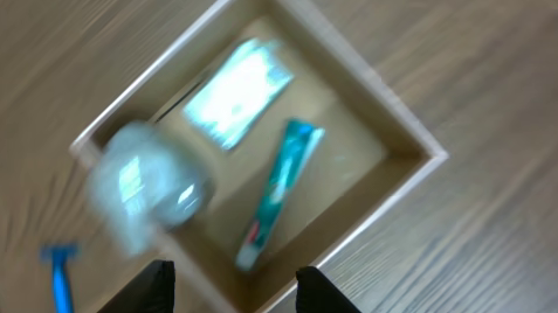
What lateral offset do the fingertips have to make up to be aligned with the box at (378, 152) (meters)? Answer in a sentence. The lateral move that lines the hand up with the box at (378, 152) is 0.138 meters right.
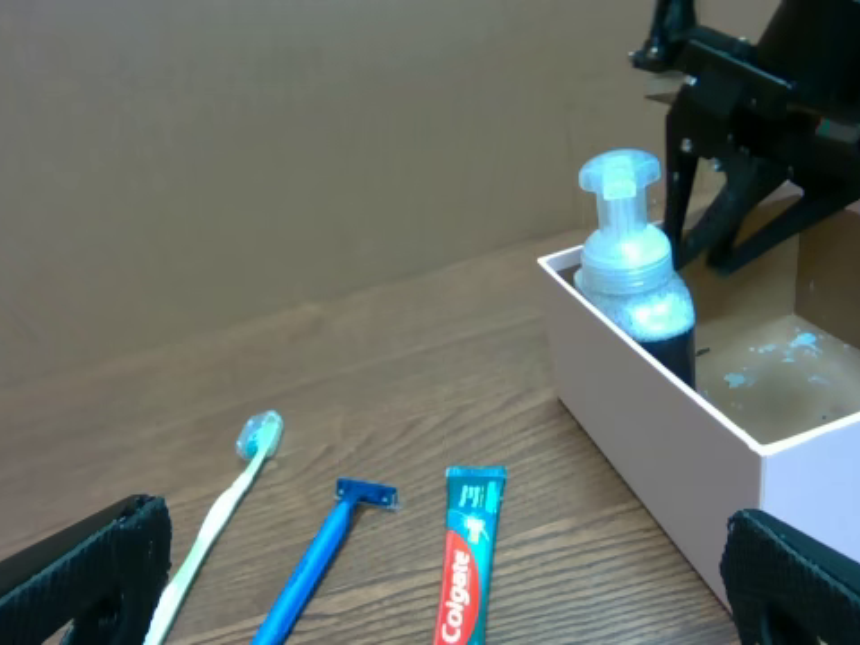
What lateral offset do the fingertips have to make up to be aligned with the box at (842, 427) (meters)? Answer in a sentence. The lateral move that lines the hand up with the box at (842, 427) is 0.129 meters right.
